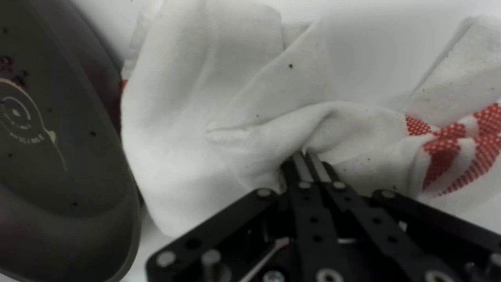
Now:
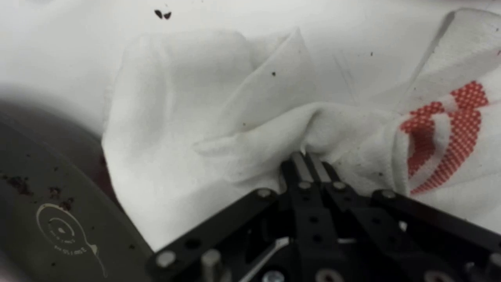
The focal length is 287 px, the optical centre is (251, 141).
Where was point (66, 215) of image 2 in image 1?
[22, 94]
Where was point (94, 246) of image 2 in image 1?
[52, 133]
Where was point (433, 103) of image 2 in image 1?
moved
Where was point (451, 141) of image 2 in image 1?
moved
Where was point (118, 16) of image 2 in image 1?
out of view
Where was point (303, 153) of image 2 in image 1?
moved
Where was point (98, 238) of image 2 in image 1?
[57, 123]
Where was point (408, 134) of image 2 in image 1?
moved
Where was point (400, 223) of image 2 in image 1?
on the gripper
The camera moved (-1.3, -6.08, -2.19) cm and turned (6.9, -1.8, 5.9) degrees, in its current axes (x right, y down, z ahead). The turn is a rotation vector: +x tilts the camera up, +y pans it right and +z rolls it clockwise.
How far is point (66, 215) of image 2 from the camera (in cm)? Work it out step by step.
Match in image 1: (22, 94)
Lens distortion: small
With the camera's turn undone = (22, 94) rotated by (-6.9, 1.8, -5.9) degrees = (36, 152)
Disparity in y = 152 - 215 = -63 px
Pixels from centre = 152 - 141 = 11 px
Depth = (focal length · move down - pixels from centre · move ahead) / disparity = (287 · (-6.08) - 11 · (-2.19)) / (-63) = (-1744.96 - (-24.09)) / (-63) = -1720.87 / (-63) = 27.3 cm
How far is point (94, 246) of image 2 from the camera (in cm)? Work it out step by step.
Match in image 1: (52, 133)
Lens distortion: small
With the camera's turn undone = (52, 133) rotated by (-6.9, 1.8, -5.9) degrees = (66, 187)
Disparity in y = 187 - 246 = -59 px
Pixels from centre = 187 - 141 = 46 px
Depth = (focal length · move down - pixels from centre · move ahead) / disparity = (287 · (-6.08) - 46 · (-2.19)) / (-59) = (-1744.96 - (-100.74)) / (-59) = -1644.22 / (-59) = 27.9 cm
